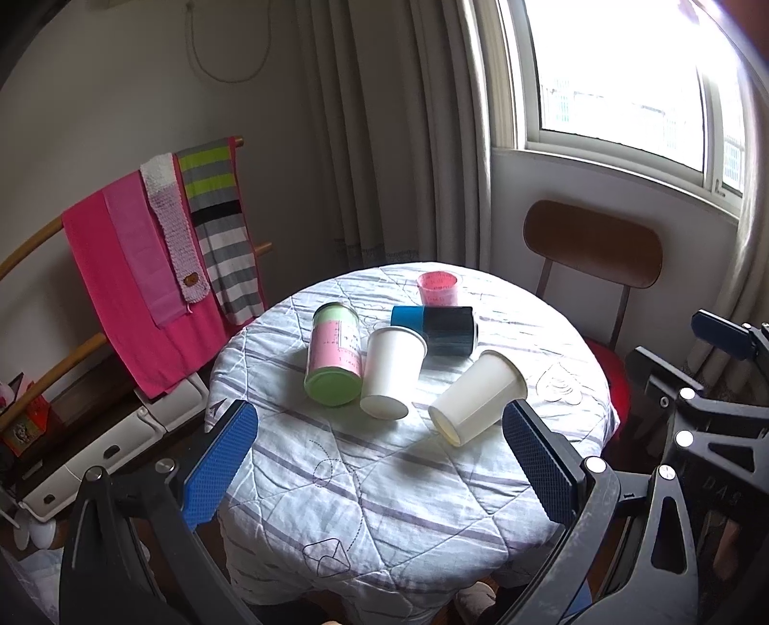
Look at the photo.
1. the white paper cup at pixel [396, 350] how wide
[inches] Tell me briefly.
The white paper cup at pixel [396, 350]: about 2.3 inches.
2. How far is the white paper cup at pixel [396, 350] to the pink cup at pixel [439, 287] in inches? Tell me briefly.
They're about 6.5 inches apart.
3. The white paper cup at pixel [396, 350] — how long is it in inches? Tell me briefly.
Around 4.0 inches, longest side.
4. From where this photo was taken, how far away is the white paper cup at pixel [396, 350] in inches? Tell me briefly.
12.6 inches or so.
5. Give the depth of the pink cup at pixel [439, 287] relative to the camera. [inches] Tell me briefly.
Depth: 17.5 inches.
